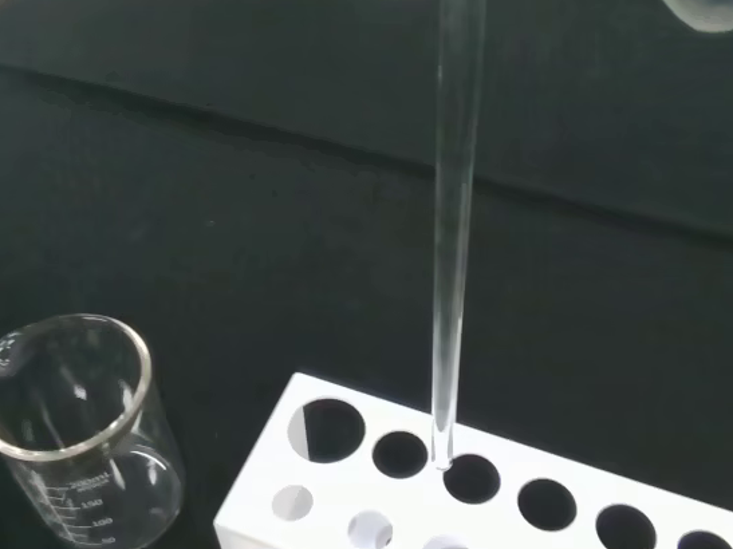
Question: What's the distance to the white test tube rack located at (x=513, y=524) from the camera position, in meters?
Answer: approx. 0.297 m

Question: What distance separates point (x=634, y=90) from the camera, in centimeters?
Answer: approx. 61.7 cm

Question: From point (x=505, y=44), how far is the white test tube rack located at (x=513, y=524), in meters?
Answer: approx. 0.461 m

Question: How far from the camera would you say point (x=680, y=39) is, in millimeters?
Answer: approx. 663 mm

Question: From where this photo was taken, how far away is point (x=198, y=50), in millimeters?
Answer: approx. 661 mm

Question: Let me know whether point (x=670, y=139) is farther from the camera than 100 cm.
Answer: nope

